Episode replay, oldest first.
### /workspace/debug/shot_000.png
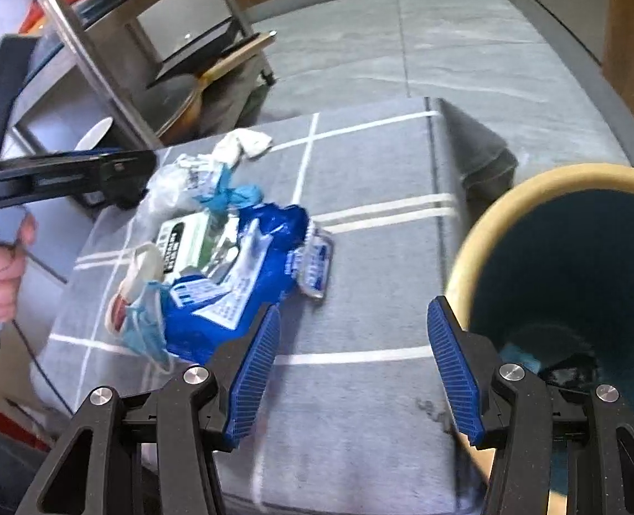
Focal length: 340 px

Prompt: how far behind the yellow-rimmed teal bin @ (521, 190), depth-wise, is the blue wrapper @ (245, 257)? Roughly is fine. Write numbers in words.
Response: five centimetres

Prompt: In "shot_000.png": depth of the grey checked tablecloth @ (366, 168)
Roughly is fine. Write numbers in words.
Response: thirty-two centimetres

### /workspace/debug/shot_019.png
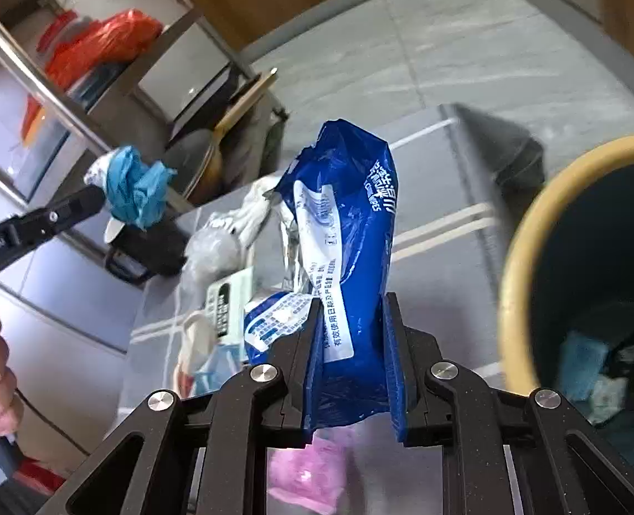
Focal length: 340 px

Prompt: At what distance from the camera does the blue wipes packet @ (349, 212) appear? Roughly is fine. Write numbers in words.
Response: fifteen centimetres

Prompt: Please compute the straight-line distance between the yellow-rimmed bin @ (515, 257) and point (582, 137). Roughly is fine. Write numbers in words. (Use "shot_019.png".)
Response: forty-seven centimetres

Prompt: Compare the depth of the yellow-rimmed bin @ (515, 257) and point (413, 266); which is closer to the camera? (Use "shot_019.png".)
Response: the yellow-rimmed bin @ (515, 257)

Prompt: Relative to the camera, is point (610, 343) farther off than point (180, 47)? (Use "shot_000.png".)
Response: no

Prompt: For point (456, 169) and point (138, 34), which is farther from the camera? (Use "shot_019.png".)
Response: point (138, 34)

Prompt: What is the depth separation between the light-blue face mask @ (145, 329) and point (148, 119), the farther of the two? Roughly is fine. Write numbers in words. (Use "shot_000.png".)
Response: thirty-five centimetres

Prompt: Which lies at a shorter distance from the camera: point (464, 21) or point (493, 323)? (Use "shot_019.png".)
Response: point (493, 323)

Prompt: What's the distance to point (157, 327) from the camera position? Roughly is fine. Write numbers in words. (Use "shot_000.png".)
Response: twenty-five centimetres

